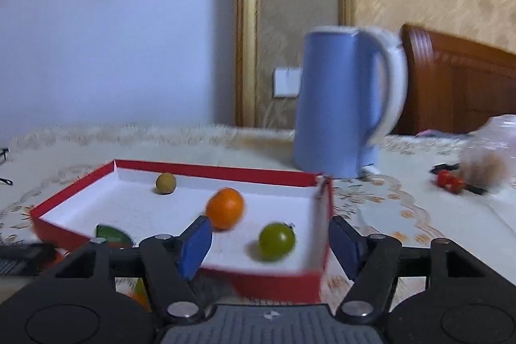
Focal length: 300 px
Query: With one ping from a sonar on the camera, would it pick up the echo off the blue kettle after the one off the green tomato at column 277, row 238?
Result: yes
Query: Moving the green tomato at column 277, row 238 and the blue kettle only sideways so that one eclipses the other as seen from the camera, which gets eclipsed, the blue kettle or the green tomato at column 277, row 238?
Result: the blue kettle
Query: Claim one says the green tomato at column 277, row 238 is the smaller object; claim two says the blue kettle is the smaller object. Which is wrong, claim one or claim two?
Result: claim two
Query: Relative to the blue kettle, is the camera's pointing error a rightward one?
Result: no
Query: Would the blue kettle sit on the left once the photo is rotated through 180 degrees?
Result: yes
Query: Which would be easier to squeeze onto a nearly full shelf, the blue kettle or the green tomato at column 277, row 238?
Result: the green tomato
